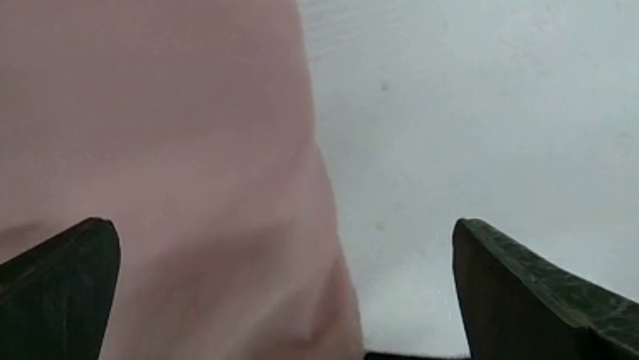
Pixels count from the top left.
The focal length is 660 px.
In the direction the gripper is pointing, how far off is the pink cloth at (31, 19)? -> 6.7cm
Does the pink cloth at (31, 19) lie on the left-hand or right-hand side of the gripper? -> left
